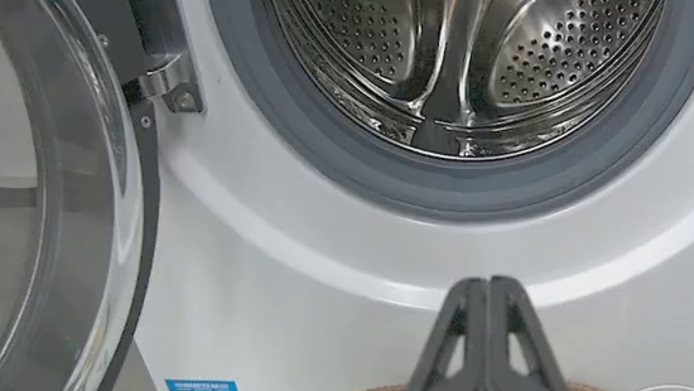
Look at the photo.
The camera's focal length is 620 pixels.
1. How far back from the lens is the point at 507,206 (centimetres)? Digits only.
48.2
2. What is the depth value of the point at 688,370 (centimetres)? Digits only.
49.4
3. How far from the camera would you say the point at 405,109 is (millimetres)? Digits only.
552
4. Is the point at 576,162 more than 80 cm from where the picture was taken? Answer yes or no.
no
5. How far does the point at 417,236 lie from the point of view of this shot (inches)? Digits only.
20.1
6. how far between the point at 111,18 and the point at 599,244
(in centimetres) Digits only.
36.9
